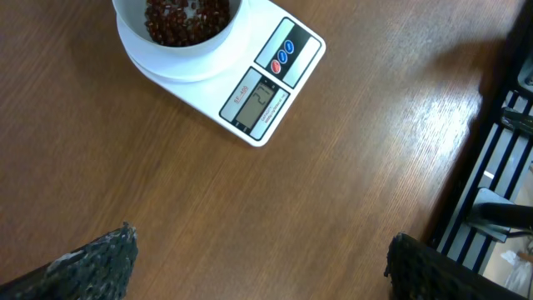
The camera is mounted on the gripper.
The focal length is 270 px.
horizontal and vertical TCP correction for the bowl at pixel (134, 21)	left: 0.129 m; up: 0.070 m
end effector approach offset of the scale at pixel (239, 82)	0.237 m
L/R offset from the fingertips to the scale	left: 0.031 m
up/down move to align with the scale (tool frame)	up: 0.006 m
